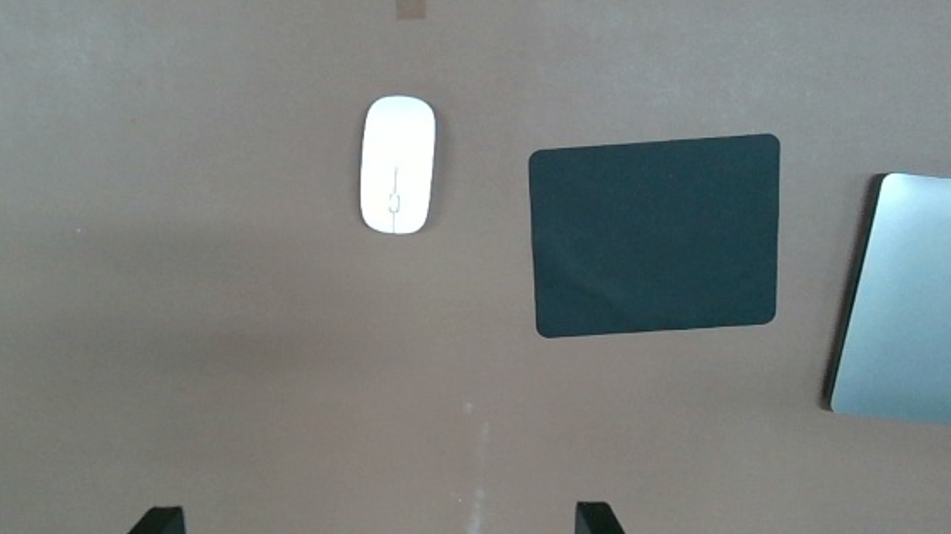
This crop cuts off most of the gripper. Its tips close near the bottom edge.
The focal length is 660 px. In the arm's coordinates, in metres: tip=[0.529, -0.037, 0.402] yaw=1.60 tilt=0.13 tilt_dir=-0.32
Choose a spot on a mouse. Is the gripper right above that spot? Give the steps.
Mouse: at (398, 128)
Where the gripper would land: (434, 240)
Offset right in the picture ≈ -0.026 m
Offset up in the picture ≈ 0.095 m
Picture right, in the arm's axes = (cos(yaw), sin(yaw)) = (cos(1.60), sin(1.60)) = (-0.029, 1.000)
Picture up, in the arm's axes = (-sin(yaw), cos(yaw)) = (-1.000, -0.029)
Move = offset right * picture right + offset up * picture up = -0.026 * (-0.029, 1.000) + 0.095 * (-1.000, -0.029) = (-0.094, -0.029) m
New position = tip + move = (0.529, -0.037) + (-0.094, -0.029) = (0.435, -0.066) m
Distance to move = sqrt((-0.094)^2 + (-0.029)^2) = 0.098 m
Lined up (within 0.02 m)? 0.098 >= 0.02, so no
